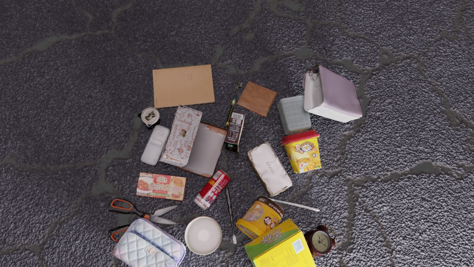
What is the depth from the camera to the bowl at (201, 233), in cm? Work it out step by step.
Edge pixels: (202, 216), (202, 255)
Real span across the view ~ 12.1 cm
Span in the image = 255 - 216 = 39 px
Focal length ~ 340 px
Distance = focal length * real span / span in the image = 340 * 12.1 / 39 = 105.5 cm
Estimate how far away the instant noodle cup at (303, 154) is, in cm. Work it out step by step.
Edge pixels: (281, 144), (319, 134)
Real span across the view ~ 13.0 cm
Span in the image = sqrt((319 - 281)**2 + (144 - 134)**2) = 39 px
Distance = focal length * real span / span in the image = 340 * 13.0 / 39 = 113.3 cm
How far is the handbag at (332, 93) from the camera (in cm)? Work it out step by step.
Edge pixels: (303, 107), (361, 107)
Real span across the view ~ 19.0 cm
Span in the image = 361 - 303 = 58 px
Distance = focal length * real span / span in the image = 340 * 19.0 / 58 = 111.4 cm
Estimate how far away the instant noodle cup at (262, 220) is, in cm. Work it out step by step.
Edge pixels: (276, 202), (246, 235)
Real span across the view ~ 13.4 cm
Span in the image = sqrt((276 - 246)**2 + (235 - 202)**2) = 45 px
Distance = focal length * real span / span in the image = 340 * 13.4 / 45 = 101.2 cm
